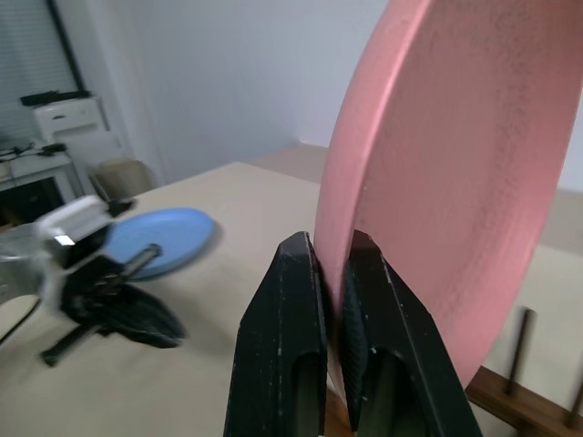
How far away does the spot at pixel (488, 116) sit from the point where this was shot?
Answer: Approximately 15.2 cm
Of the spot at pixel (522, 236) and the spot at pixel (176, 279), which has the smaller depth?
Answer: The spot at pixel (522, 236)
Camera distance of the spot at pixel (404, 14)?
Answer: Approximately 6.6 cm
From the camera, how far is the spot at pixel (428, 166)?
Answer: Approximately 12.6 cm
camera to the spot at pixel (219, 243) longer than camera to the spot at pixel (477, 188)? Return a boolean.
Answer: True
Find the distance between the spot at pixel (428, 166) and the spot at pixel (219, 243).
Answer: Approximately 45.1 cm
